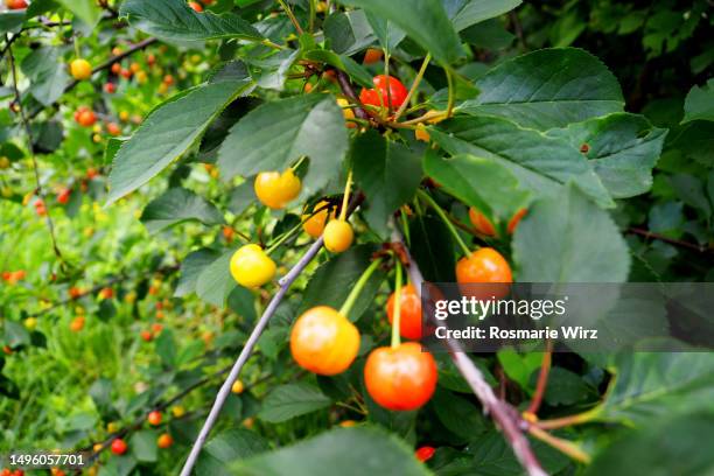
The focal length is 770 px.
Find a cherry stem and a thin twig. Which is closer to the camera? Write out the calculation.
Cherry stem: at (397, 306), depth ≈ 21.4 cm
Thin twig: at (33, 152), depth ≈ 49.8 cm
Depths: 21.4 < 49.8
Closer to the camera: cherry stem
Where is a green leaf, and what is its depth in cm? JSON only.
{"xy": [523, 154], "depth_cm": 22.9}
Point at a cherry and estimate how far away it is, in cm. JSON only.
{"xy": [400, 376], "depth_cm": 20.3}
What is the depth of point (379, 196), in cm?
22.4
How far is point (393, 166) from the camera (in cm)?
23.0
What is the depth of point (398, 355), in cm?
20.6
